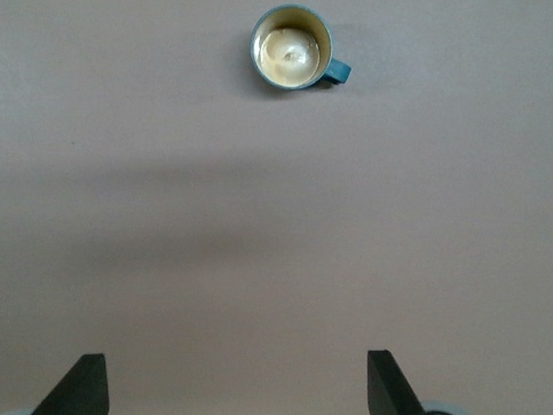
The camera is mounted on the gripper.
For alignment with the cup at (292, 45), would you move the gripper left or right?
Right, as far as I can tell.
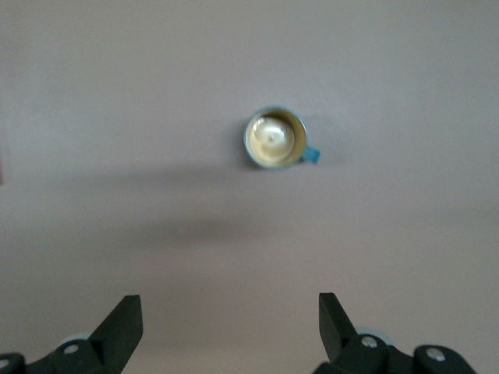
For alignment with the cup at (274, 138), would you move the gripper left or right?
Right, as far as I can tell.
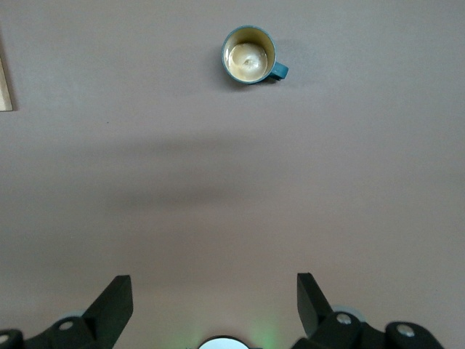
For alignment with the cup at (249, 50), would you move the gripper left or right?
Right, as far as I can tell.
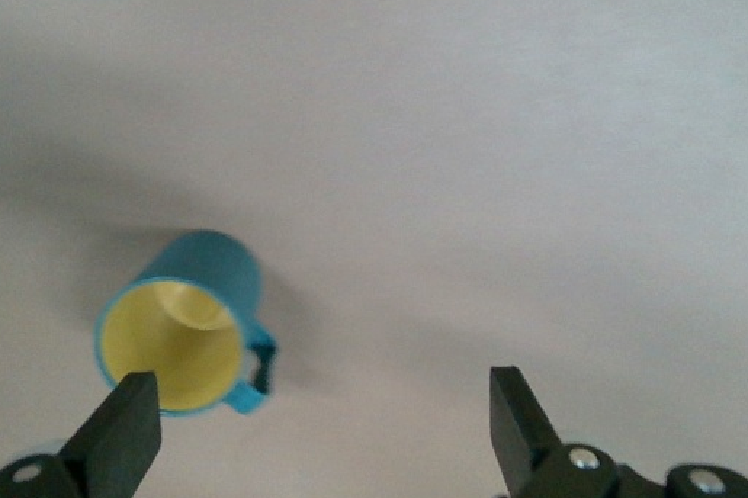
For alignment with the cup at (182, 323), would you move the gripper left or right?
Left, as far as I can tell.
